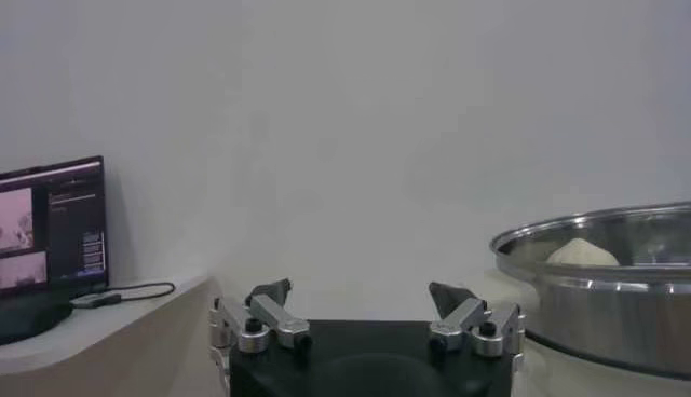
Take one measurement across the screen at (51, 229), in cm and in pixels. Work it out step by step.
Real size ~ 24.0 cm
Endpoints: (49, 165), (54, 289)
Size in pixels = sqrt((54 - 49)**2 + (289 - 165)**2) = 124 px
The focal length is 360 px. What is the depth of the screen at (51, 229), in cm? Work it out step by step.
Distance = focal length * real size / size in pixels = 360 * 24.0 / 124 = 69.7 cm
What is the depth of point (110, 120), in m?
0.712
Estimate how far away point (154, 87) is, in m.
0.703
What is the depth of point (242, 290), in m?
0.691
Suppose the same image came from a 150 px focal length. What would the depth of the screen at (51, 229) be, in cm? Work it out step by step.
Distance = focal length * real size / size in pixels = 150 * 24.0 / 124 = 29.0 cm
